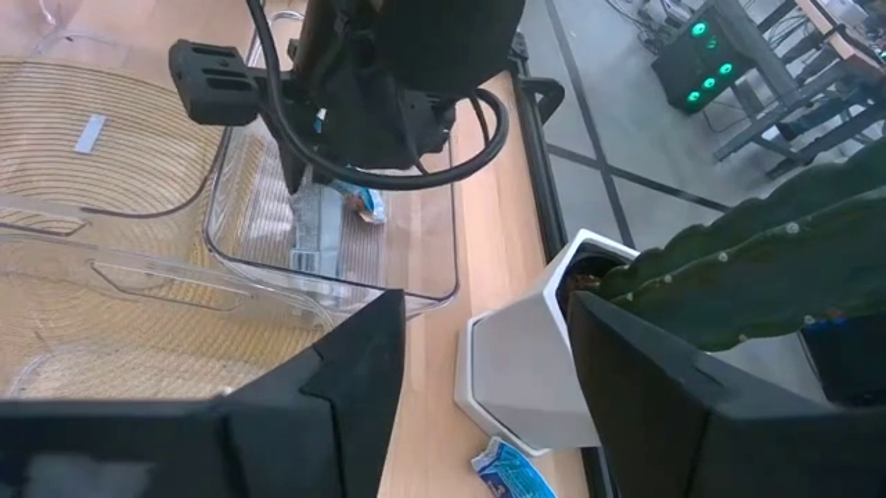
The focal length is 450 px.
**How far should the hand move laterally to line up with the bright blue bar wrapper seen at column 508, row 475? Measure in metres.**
0.037 to the right

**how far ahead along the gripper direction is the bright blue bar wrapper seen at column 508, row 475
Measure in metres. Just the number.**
0.149

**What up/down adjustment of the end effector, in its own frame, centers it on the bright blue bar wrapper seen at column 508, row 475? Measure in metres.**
0.215 down

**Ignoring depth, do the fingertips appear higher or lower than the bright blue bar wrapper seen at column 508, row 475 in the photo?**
higher

